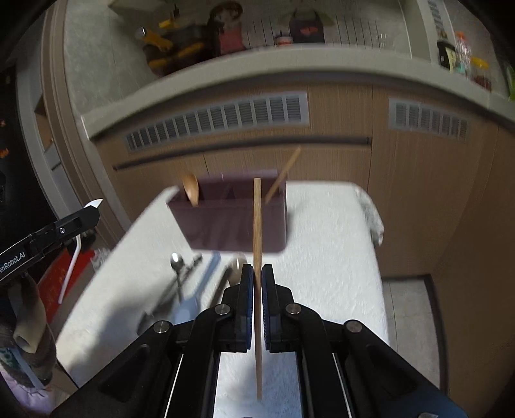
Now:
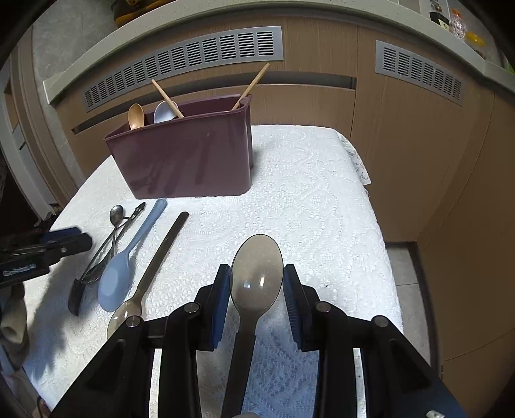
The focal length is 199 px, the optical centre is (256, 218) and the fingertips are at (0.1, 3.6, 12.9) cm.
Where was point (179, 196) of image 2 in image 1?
[230, 250]
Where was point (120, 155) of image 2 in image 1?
[181, 220]
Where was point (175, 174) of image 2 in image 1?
[225, 231]
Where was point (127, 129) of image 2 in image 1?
[185, 196]
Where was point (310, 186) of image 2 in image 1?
[330, 246]
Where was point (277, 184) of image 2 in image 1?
[305, 244]
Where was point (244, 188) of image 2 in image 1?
[281, 248]
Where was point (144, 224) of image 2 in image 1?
[205, 274]
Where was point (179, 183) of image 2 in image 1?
[229, 238]
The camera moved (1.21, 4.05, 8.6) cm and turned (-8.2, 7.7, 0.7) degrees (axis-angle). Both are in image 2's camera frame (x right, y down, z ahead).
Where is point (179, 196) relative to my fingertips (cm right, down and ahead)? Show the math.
Match in image 1: (230, 250)
Lens distortion: too large to triangulate
Estimated depth: about 24.6 cm
Right of the camera: about -10.1 cm
Down from the camera: about -2.9 cm
Offset = (right, down, depth) - fingertips = (-10.1, -2.9, 24.6) - (0.1, 3.6, 12.9) = (-10.2, -6.5, 11.7) cm
Between the fingers? no
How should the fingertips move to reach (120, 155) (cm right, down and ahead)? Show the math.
Match in image 1: (181, 220)
Lens distortion: too large to triangulate
Estimated depth: about 19.8 cm
Right of the camera: about -17.2 cm
Down from the camera: about -8.0 cm
Offset = (right, down, depth) - fingertips = (-17.2, -8.0, 19.8) - (0.1, 3.6, 12.9) = (-17.3, -11.6, 6.9) cm
Between the fingers? no
